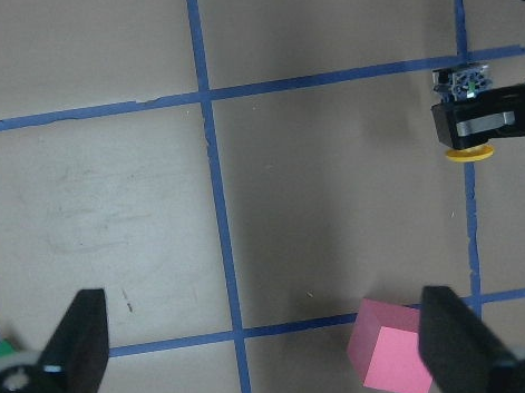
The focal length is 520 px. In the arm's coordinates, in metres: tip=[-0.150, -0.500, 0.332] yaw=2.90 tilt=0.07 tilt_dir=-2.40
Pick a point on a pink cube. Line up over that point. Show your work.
Pink cube: pixel (383, 352)
Going straight down, the gripper lands at: (231, 161)
Gap right in the image ≈ 0.131 m
Gap up in the image ≈ -0.167 m
Image right, in the arm's axes = (cos(yaw), sin(yaw)) = (cos(2.90), sin(2.90)) = (-0.971, 0.239)
Image up, in the arm's axes = (-sin(yaw), cos(yaw)) = (-0.239, -0.971)
Move = gap right × image right + gap up × image up = 0.131 × (-0.971, 0.239) + (-0.167) × (-0.239, -0.971) = (-0.087, 0.193) m
New position = tip + move = (-0.150, -0.500) + (-0.087, 0.193) = (-0.237, -0.307) m
Distance to move = √((-0.087)² + 0.193²) = 0.212 m
Lined up before the move (within 0.02 m)? 0.212 ≥ 0.02, so no
